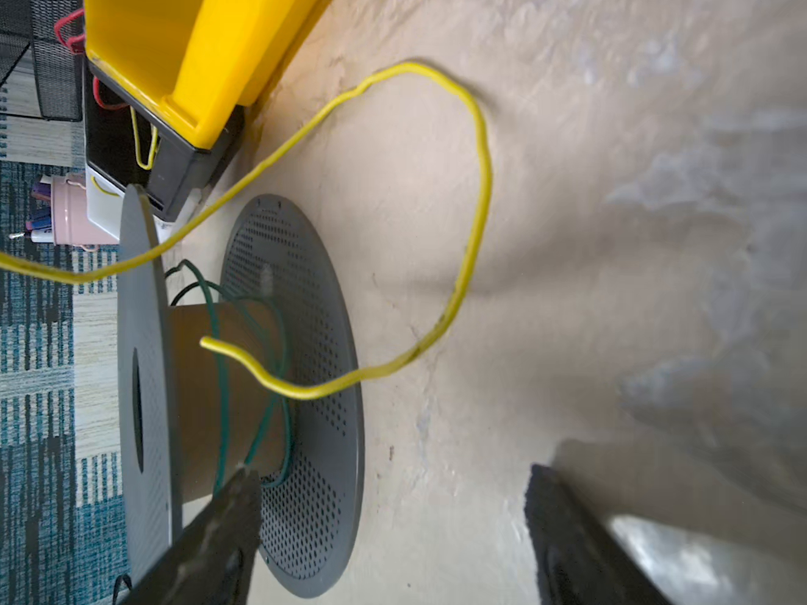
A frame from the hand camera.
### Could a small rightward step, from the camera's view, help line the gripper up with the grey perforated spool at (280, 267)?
No.

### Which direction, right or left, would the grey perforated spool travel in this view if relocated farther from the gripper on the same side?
Left.

